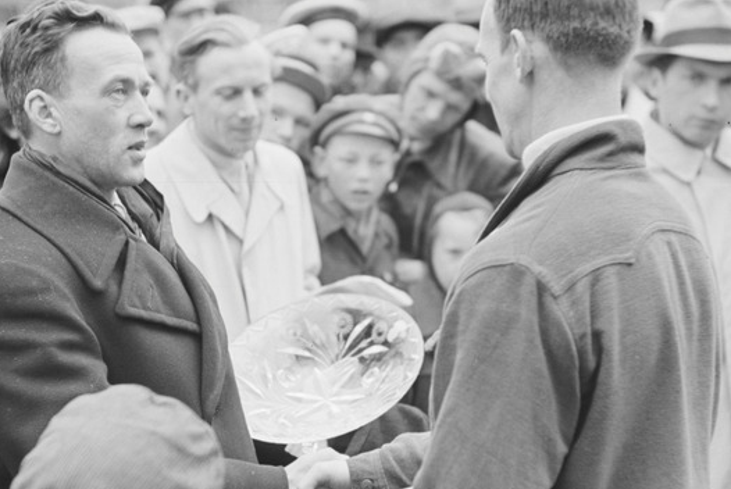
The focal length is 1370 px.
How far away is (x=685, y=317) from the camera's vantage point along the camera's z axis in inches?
96.1

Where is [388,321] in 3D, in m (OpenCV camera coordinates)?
(0.06, 0.20, 3.51)

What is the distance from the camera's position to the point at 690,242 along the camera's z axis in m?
2.48

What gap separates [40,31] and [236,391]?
3.06ft

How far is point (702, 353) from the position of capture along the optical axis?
249 centimetres

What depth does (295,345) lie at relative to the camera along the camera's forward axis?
3.55 metres

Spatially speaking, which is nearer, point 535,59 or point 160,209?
point 535,59

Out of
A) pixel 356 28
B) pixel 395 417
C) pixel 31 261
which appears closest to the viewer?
pixel 31 261

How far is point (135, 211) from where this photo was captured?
326 cm

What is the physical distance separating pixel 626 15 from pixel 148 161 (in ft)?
8.58

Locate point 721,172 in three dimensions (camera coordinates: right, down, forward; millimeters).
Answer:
(1222, -245, 4698)

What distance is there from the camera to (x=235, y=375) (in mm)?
3475

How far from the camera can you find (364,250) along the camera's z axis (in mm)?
5615

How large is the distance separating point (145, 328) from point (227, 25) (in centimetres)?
218

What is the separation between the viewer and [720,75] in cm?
475

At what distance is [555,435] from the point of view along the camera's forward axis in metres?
2.26

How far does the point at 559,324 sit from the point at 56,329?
1128mm

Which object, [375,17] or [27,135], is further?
[375,17]

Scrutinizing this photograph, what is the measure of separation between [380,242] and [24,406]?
2980 mm

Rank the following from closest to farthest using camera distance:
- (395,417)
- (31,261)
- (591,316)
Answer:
(591,316) < (31,261) < (395,417)

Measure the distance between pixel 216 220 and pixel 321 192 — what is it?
121cm

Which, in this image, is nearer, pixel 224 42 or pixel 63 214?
pixel 63 214

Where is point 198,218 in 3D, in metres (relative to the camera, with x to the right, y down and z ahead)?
(-0.55, -0.08, 4.55)
